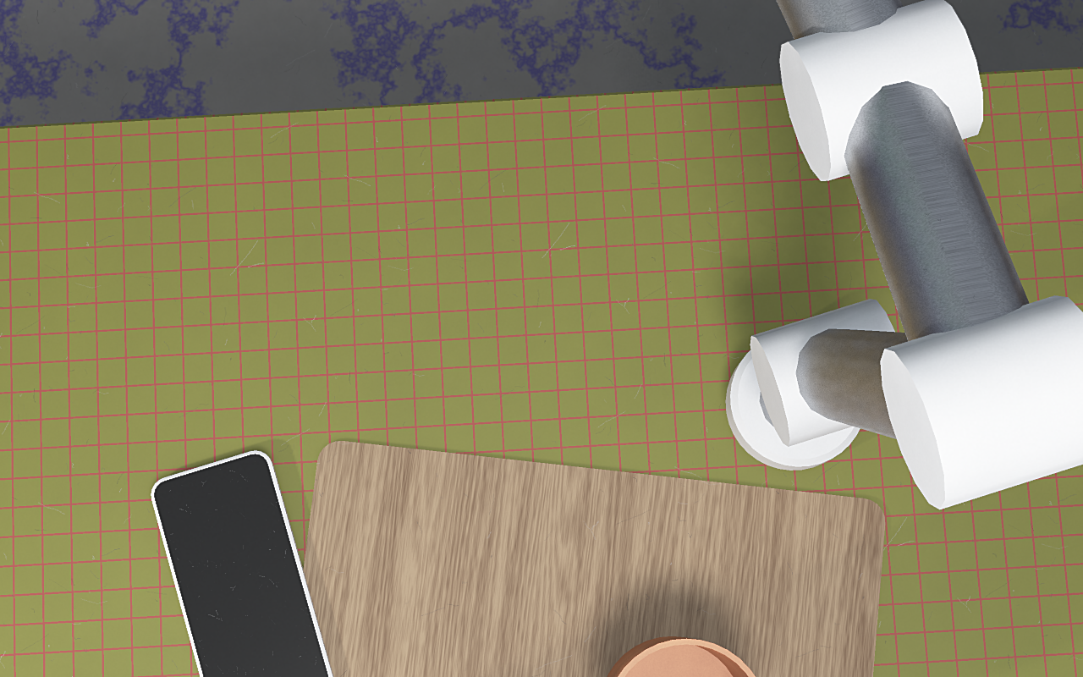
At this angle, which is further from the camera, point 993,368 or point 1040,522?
point 1040,522

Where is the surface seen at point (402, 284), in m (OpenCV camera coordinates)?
(-0.084, -0.033, 1.082)

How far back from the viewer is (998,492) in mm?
1062

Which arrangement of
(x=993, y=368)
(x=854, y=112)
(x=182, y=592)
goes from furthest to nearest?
(x=182, y=592), (x=854, y=112), (x=993, y=368)

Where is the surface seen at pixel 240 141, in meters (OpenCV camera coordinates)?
(-0.184, -0.121, 1.096)

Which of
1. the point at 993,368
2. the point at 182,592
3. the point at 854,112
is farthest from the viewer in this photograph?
the point at 182,592

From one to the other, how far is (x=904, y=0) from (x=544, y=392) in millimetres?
946

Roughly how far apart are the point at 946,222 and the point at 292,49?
1.274 metres

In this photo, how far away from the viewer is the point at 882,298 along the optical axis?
108.0cm

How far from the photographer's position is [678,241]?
1086 mm

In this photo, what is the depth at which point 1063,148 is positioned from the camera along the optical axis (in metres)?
1.094

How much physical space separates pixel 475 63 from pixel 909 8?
3.753 ft

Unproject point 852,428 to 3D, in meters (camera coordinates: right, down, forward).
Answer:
(0.180, 0.052, 1.033)

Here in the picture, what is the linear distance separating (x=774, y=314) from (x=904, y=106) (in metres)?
0.384

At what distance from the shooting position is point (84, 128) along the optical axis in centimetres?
109.7

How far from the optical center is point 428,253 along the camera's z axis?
108.5 centimetres

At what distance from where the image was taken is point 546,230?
108.7 centimetres

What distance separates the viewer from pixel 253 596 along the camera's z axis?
1.044 m

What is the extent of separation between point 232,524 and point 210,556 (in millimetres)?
22

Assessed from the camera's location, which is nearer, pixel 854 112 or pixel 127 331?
pixel 854 112

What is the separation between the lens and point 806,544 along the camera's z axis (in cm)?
105.6

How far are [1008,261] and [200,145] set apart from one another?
0.584 meters

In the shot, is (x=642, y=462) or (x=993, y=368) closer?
(x=993, y=368)
